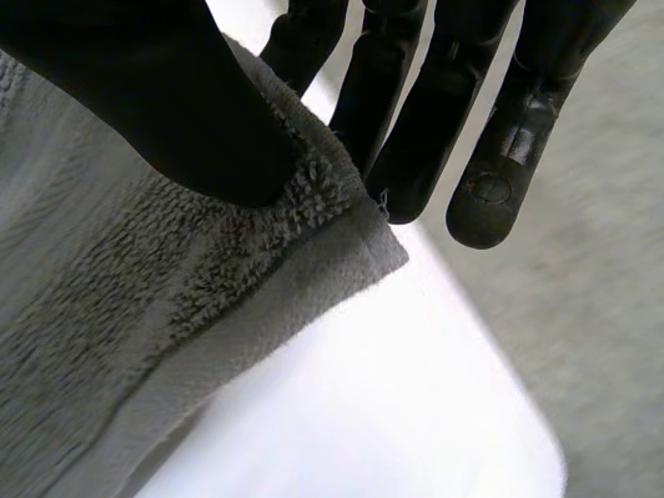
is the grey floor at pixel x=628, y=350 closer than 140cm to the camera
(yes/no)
Yes
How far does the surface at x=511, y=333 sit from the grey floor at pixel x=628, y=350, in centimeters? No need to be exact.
Estimated: 13cm.
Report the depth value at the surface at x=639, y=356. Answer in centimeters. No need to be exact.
That's 58cm.
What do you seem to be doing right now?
Handling a towel, perhaps to fold it.
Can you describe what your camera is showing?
My black robotic hand is at the corner of a grey towel, over a smooth white surface with a blurry greyish floor beyond it.
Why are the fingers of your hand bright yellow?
They aren't yellow; the fingers of my hand are black.
